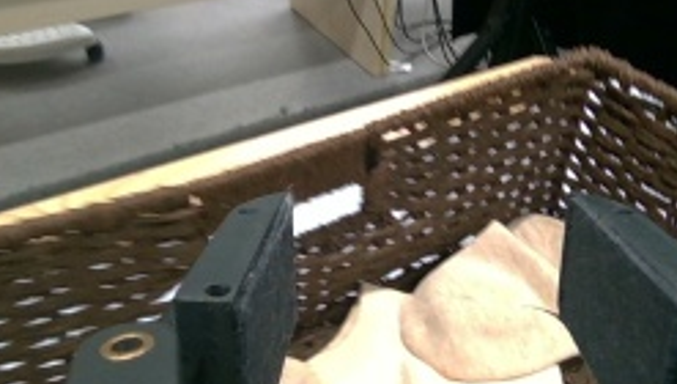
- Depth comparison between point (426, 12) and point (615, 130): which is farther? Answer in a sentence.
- I'd go with point (426, 12).
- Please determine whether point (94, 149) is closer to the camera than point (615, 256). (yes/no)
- No
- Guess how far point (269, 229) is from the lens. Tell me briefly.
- About 9 centimeters from the camera.
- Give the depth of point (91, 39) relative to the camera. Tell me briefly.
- Maybe 179 centimeters.
